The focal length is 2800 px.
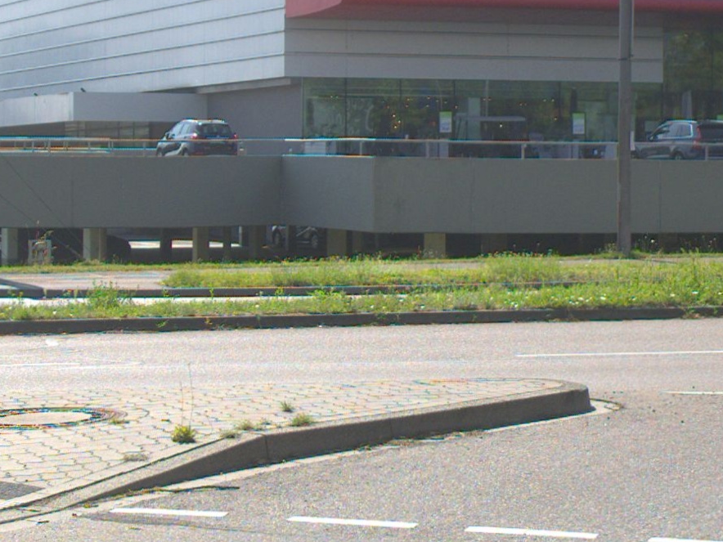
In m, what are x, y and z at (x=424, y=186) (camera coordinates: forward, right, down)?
(47.72, 1.07, -1.43)

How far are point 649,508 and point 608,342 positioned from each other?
8.97 meters

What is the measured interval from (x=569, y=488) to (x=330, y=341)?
8.49m

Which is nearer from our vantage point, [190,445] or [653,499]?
[653,499]

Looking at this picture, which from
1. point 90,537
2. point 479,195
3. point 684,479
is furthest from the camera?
point 479,195

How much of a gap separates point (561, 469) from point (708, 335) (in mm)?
8939

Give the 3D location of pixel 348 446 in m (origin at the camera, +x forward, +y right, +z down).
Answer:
(12.85, -0.06, 0.80)

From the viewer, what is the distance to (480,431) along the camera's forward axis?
13679 millimetres

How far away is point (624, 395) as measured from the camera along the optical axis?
15456mm

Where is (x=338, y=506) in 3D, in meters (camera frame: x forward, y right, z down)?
(11.32, -0.09, 0.94)

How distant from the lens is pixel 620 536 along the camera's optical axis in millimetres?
10570

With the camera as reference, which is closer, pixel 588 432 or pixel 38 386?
pixel 588 432

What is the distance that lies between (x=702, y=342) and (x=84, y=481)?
9.50 meters

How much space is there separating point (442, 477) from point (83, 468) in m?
1.54

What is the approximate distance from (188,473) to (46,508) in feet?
2.72

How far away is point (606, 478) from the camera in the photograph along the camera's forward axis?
39.8 feet

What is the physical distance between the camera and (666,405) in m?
15.0

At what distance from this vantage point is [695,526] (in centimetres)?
1095

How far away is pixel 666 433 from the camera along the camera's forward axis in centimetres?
1374

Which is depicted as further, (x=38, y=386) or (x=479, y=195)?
(x=479, y=195)

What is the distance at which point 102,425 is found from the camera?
13.0 metres

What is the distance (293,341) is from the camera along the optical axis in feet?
66.6

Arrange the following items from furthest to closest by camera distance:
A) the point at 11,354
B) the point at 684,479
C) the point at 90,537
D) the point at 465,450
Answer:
the point at 11,354 → the point at 465,450 → the point at 684,479 → the point at 90,537
